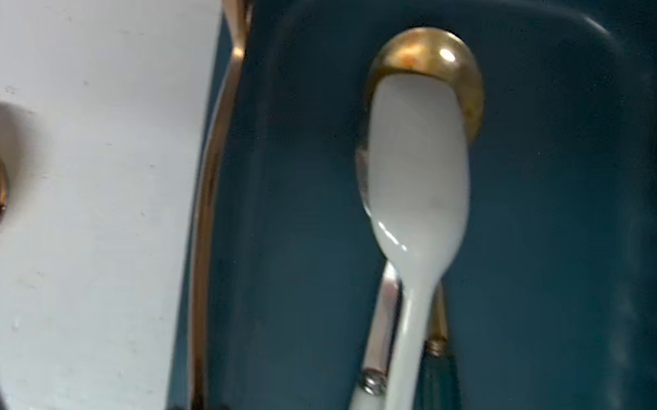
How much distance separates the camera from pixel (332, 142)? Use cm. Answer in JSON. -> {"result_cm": 20.3}
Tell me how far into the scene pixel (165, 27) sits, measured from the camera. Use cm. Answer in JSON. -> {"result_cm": 19.0}
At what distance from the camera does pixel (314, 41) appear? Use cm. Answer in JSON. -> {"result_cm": 19.9}
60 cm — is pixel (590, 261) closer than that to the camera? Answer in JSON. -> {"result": true}
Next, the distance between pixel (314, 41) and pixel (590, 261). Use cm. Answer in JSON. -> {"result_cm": 11.7}
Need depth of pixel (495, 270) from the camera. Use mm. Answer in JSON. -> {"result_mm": 219}
